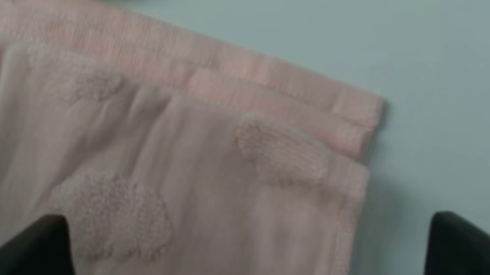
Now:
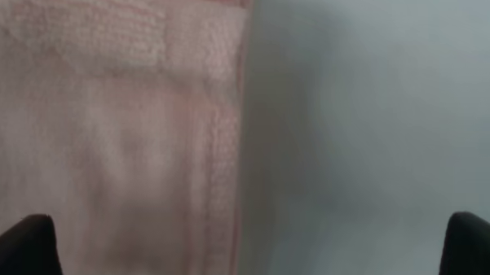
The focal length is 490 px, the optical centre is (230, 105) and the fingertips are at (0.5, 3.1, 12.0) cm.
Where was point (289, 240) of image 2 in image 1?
out of view
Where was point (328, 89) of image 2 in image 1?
[402, 243]
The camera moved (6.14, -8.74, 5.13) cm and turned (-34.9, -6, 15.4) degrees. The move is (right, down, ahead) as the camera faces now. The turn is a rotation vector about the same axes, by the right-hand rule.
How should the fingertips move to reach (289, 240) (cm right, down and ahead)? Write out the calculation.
Match in image 1: out of view, so can't triangulate
Depth by eye ≈ 15.3 cm
Right of the camera = (x - centre x) · depth / focal length = (289 - 230) · 15.3 / 490 = 1.8 cm
Down from the camera = (y - centre y) · depth / focal length = (240 - 105) · 15.3 / 490 = 4.2 cm
Offset = (right, down, depth) - fingertips = (1.8, 4.2, 15.3) - (0.5, 3.1, 12.0) = (1.3, 1.1, 3.3) cm
Between the fingers? no
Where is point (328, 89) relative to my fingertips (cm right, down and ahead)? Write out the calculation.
Match in image 1: (402, 243)
Lens distortion: small
With the camera's turn undone = (402, 243) rotated by (34.9, 6, -15.4) degrees = (464, -128)
Shift in y = -128 - 89 = -217 px
Pixels from centre = -128 - 105 = -233 px
Depth = (focal length · move down - pixels from centre · move ahead) / shift = (490 · (-8.74) - (-233) · 5.13) / (-217) = (-4282.6 - (-1195.29)) / (-217) = -3087.31 / (-217) = 14.2 cm
Right of the camera = (x - centre x) · depth / focal length = (328 - 230) · 14.2 / 490 = 2.8 cm
Down from the camera = (y - centre y) · depth / focal length = (89 - 105) · 14.2 / 490 = -0.5 cm
Offset = (right, down, depth) - fingertips = (2.8, -0.5, 14.2) - (0.5, 3.1, 12.0) = (2.3, -3.6, 2.2) cm
Between the fingers? no
